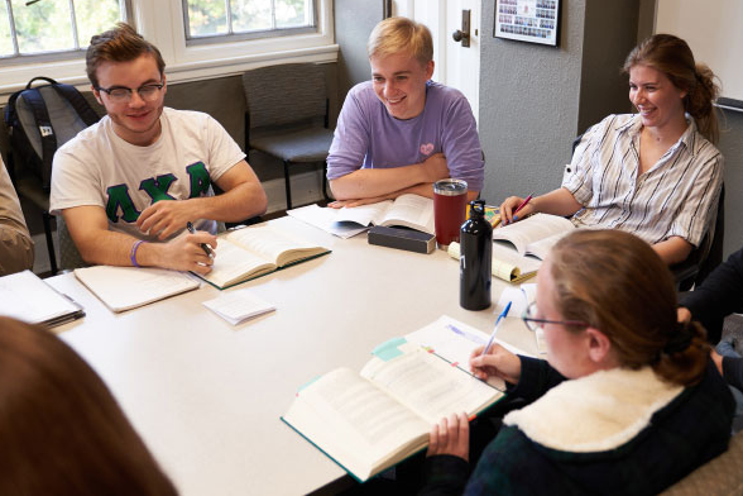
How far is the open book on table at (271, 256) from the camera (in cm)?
193.9
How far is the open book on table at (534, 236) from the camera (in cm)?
204.5
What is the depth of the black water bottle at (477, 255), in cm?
167.3
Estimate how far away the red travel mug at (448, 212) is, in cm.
199.7
